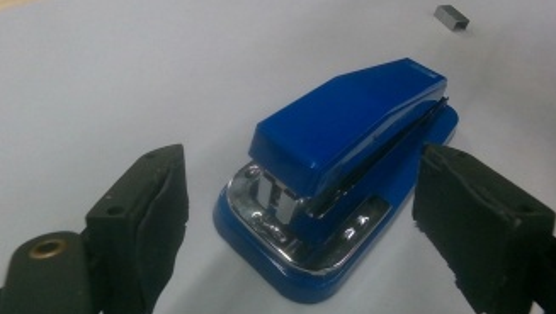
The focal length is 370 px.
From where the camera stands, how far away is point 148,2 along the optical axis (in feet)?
0.829

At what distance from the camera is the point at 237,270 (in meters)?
0.138

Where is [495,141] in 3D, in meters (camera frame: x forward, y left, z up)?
(0.203, -0.117, 0.008)

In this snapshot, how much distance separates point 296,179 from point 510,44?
254 mm

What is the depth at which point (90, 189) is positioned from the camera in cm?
15.2

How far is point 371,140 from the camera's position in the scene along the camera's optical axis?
0.402ft

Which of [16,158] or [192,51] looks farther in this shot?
[192,51]

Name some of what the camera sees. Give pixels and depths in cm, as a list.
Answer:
- blue stapler (337,172): 11.3 cm

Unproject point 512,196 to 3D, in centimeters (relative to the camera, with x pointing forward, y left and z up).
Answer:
(7.5, -4.7, -0.8)

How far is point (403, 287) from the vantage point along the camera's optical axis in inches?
5.60

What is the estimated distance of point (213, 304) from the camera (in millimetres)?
129

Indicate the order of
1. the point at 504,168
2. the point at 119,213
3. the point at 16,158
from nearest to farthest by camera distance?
1. the point at 119,213
2. the point at 16,158
3. the point at 504,168

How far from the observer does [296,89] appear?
211 mm

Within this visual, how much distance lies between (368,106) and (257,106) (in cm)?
8.4

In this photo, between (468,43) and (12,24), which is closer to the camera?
(12,24)

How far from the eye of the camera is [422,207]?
0.098 metres

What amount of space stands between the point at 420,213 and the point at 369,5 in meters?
0.235

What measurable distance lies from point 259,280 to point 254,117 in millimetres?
86
